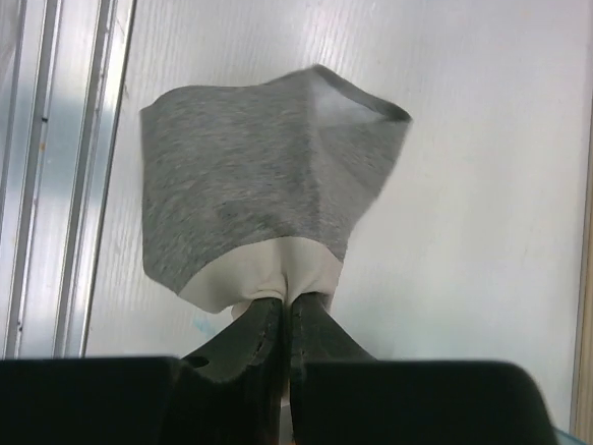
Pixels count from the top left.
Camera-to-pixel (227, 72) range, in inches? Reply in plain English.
Around 10.4 inches.

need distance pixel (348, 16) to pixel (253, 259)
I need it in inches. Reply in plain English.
Roughly 8.3 inches in a straight line.

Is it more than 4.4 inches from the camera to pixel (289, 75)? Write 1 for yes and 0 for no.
1

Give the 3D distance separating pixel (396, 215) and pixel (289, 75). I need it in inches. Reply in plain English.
I get 4.8 inches.

